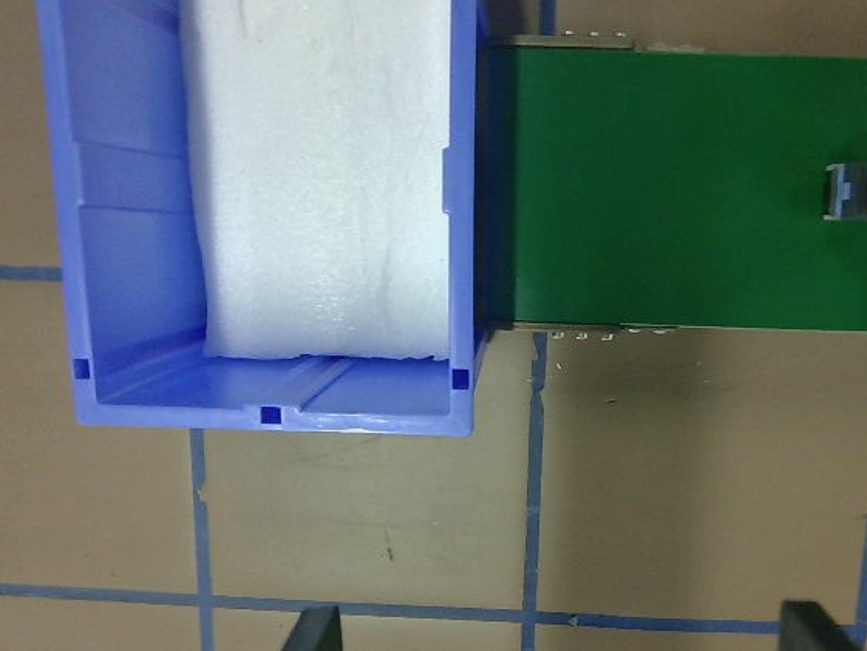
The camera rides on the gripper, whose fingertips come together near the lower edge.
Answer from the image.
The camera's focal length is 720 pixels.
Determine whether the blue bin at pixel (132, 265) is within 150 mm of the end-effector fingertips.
No
